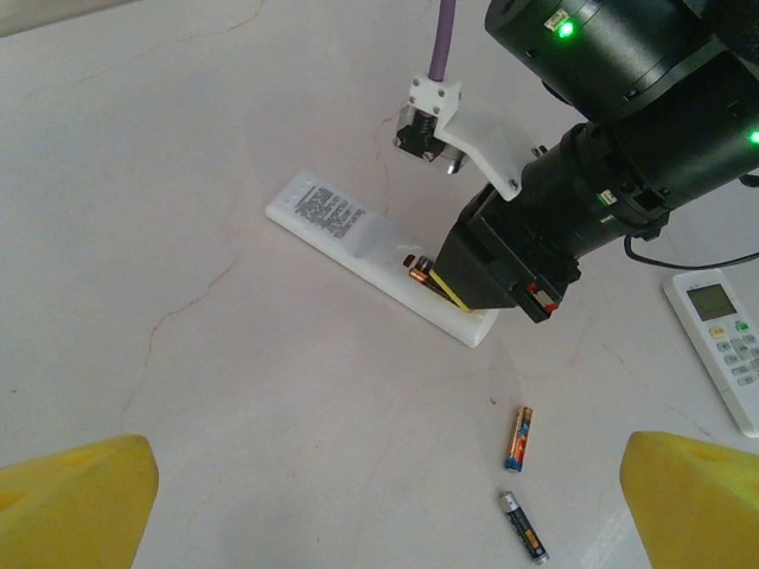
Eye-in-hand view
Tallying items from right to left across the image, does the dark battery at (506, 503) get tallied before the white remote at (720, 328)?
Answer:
no
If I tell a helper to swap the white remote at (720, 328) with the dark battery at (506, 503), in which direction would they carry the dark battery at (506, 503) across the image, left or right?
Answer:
right
